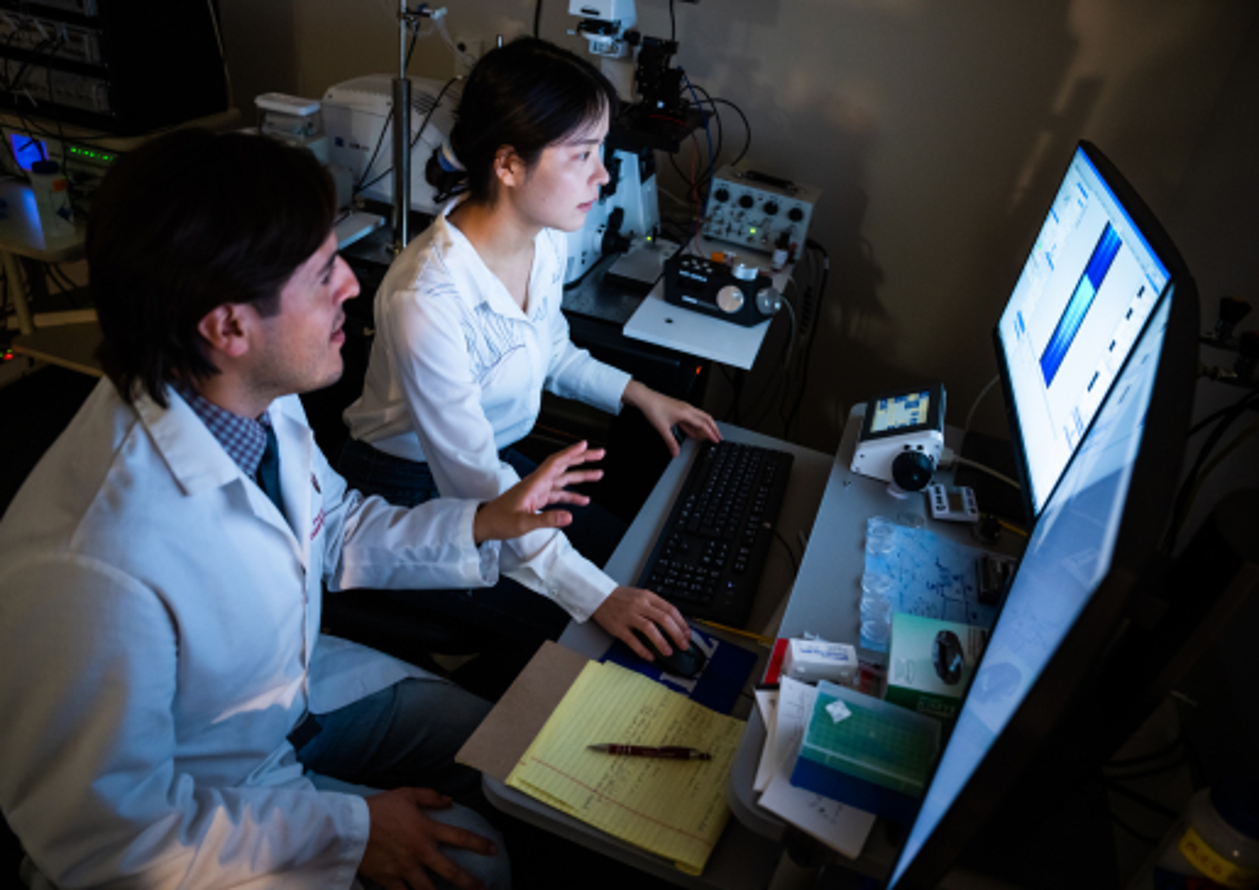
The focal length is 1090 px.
Planning a pinch grasp on the notebook page at (634, 783): how wide is it? I'd say 0.20 m.
From this vantage point, how far off is the computer monitor at (1074, 314)? 1.32 m from the camera.
Estimate the camera's range to the notebook page at (634, 783). Somewhere near 1.10 m.
From this vantage point, how far off is the black keyboard at (719, 531)? The depth is 1.43 m.
